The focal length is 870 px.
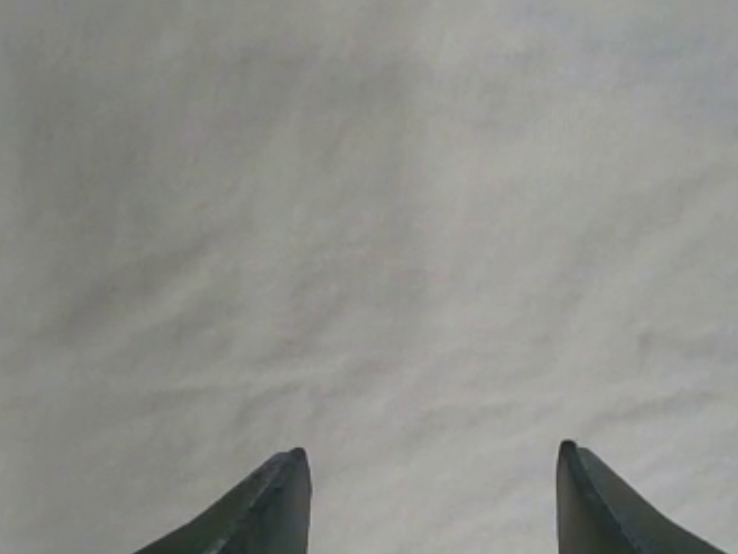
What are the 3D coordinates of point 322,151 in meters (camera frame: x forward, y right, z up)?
(0.255, -0.013, 0.035)

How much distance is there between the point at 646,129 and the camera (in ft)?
0.968

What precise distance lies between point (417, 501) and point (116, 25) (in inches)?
6.70

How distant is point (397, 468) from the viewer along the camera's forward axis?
28.3 centimetres

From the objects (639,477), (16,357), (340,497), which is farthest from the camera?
(639,477)

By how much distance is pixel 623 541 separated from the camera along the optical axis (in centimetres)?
9.6

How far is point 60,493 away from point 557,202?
176 millimetres

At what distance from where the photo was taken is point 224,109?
24.3 cm

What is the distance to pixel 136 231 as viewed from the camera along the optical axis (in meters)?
0.240

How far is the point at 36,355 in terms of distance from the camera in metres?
0.236

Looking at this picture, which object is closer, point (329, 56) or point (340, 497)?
point (329, 56)

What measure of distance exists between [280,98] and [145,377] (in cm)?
8.6

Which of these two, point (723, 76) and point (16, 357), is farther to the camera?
point (723, 76)

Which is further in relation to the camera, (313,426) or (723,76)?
(723,76)

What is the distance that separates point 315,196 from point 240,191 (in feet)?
0.072

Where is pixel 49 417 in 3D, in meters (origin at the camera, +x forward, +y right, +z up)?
(0.240, -0.086, -0.039)

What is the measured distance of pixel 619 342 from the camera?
307 mm

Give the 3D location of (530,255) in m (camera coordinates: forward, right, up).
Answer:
(0.287, 0.054, 0.007)

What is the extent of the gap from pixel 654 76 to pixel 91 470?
8.56 inches

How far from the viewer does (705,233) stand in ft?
1.029

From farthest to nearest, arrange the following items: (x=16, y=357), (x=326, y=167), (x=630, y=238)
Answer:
(x=630, y=238) > (x=326, y=167) > (x=16, y=357)

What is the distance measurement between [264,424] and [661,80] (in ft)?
0.571

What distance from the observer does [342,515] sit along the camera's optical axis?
0.912ft
